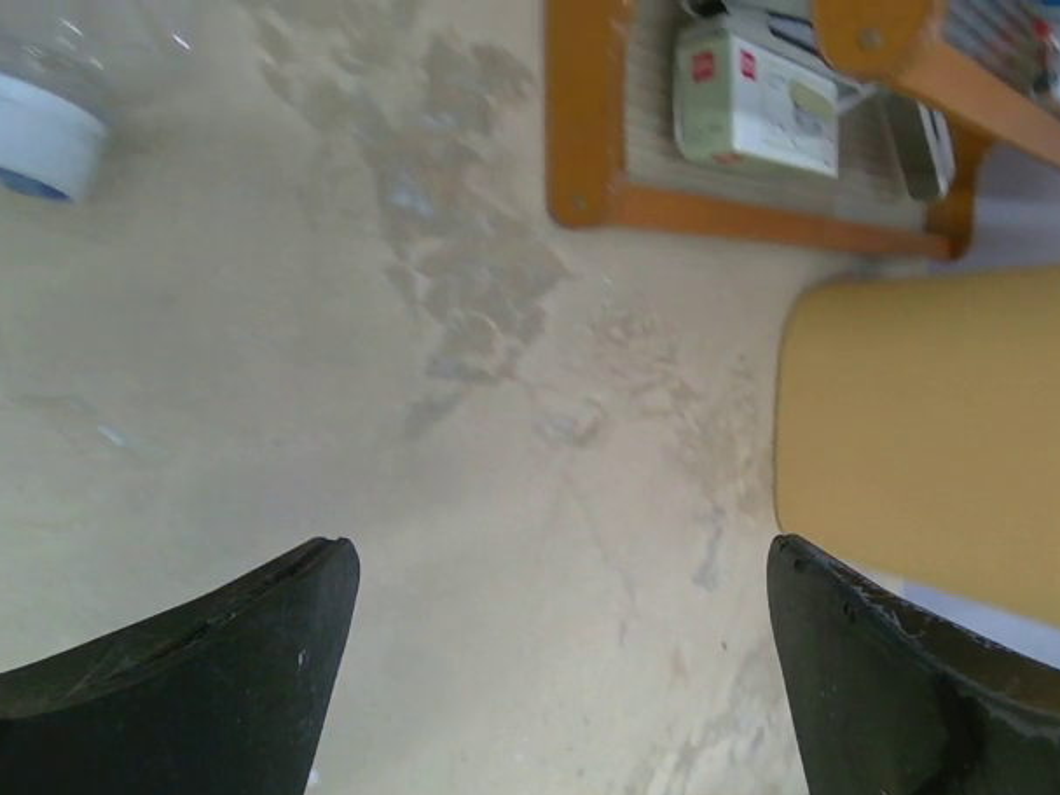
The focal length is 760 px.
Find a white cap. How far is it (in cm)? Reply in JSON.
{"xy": [13, 131], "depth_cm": 17.2}
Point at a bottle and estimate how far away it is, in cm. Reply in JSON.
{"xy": [70, 60], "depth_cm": 21.5}
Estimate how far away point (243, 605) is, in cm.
10.1
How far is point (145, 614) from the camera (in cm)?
24.7
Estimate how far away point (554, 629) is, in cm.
39.2
